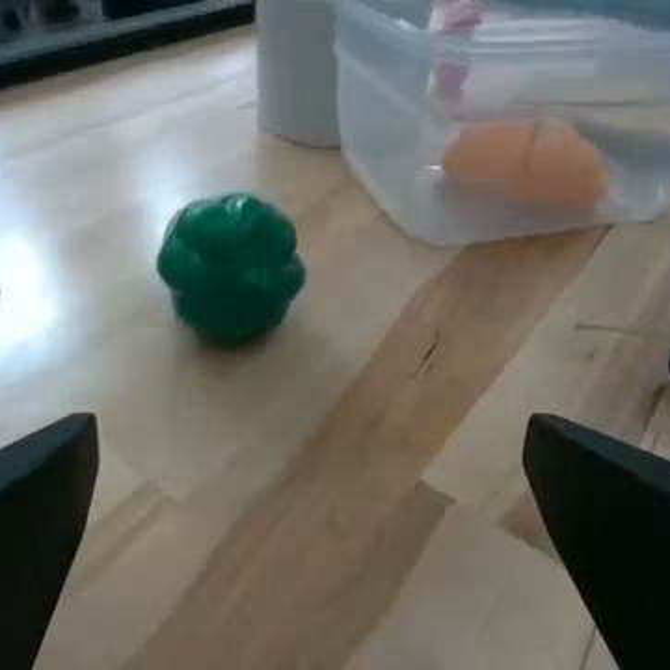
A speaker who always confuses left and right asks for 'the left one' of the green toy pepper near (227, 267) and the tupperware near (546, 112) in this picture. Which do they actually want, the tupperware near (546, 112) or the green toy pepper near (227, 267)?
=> the tupperware
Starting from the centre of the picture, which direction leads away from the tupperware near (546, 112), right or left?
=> left
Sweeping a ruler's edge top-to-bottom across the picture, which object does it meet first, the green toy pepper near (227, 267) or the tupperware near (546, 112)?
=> the tupperware
